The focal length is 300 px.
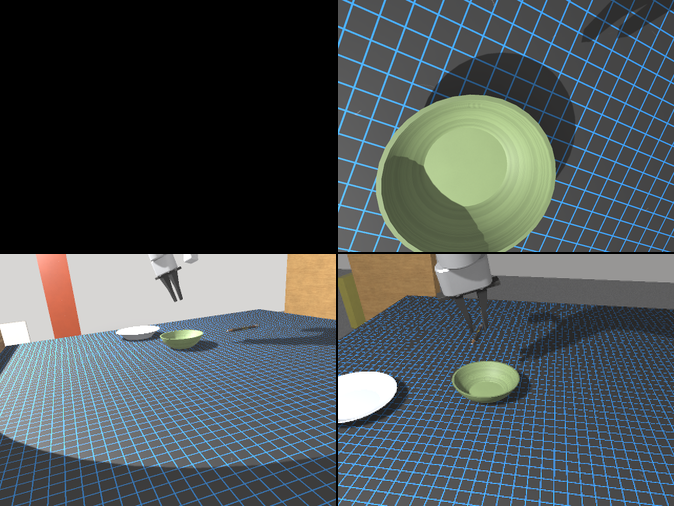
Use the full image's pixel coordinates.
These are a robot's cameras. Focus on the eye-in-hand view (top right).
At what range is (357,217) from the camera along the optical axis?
8.42 inches

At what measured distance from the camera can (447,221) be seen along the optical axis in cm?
22.0

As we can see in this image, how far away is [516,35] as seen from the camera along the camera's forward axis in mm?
214

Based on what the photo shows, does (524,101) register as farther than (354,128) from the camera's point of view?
Yes

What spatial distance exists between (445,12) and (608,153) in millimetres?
174

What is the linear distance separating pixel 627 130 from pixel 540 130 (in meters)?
0.101

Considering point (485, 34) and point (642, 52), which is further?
point (642, 52)

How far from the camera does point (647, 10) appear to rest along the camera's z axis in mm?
236

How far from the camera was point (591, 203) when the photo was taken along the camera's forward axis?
0.864 ft

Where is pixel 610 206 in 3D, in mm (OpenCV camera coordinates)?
(95, 73, 270)

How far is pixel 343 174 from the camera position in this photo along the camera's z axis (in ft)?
0.673

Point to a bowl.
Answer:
[465, 176]

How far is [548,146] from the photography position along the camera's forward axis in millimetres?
202

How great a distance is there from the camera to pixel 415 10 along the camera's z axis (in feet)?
0.636

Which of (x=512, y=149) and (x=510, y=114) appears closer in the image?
(x=510, y=114)

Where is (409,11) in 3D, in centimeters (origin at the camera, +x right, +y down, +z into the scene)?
(-6.3, -7.5, 19.3)

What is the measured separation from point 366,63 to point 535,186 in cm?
14.4

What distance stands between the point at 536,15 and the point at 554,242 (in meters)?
0.191
